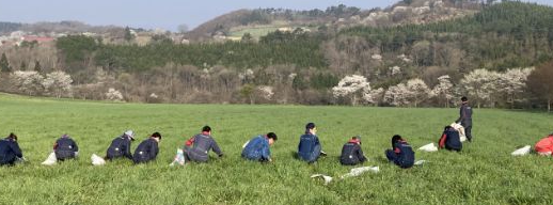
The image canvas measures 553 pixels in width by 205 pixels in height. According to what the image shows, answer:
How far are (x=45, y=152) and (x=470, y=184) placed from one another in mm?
17865

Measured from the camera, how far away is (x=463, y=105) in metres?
25.4

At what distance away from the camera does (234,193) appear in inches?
430

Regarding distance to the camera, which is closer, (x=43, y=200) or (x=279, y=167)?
(x=43, y=200)

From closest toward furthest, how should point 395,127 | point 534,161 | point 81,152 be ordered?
point 534,161 < point 81,152 < point 395,127

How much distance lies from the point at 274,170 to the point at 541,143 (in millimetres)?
11195

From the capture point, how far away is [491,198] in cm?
1042

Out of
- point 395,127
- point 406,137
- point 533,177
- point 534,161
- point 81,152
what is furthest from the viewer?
point 395,127

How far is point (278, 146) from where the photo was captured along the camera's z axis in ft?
77.3

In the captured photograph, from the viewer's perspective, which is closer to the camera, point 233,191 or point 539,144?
point 233,191

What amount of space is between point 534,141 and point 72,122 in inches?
1353

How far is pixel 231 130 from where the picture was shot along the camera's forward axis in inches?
1357

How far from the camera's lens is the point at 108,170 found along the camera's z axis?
575 inches

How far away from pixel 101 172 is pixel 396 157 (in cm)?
934

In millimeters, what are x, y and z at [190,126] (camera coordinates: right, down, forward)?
(-6826, 1914, 37983)

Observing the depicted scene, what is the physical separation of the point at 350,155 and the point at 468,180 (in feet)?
14.8

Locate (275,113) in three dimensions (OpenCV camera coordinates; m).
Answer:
(-0.05, 1.42, 60.08)

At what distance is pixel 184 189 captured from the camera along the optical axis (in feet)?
36.9

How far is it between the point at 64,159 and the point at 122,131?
1489 centimetres

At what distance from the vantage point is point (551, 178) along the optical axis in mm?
12782

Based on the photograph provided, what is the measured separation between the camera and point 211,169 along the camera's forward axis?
14.8 metres

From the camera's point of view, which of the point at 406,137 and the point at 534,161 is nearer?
the point at 534,161

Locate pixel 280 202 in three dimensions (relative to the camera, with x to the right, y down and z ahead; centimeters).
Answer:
(8, 209, 993)
